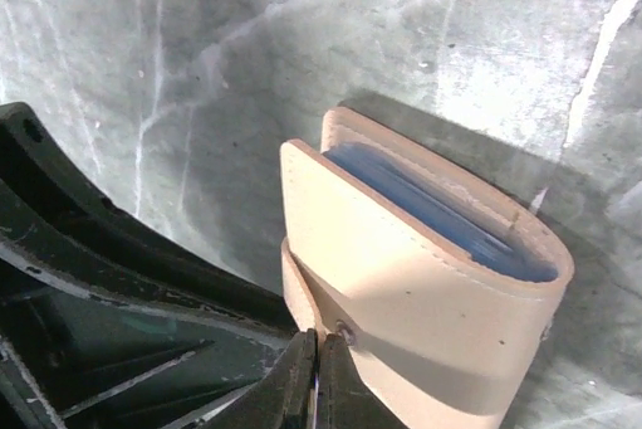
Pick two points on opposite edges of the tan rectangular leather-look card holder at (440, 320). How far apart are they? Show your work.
Physical size: about 7.1 cm
Edges: (285, 216), (535, 354)
Size in the image = sqrt((535 - 285)^2 + (354 - 216)^2) = 286 px
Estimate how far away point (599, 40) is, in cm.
9.6
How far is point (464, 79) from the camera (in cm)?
11.7
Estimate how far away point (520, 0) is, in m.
0.10
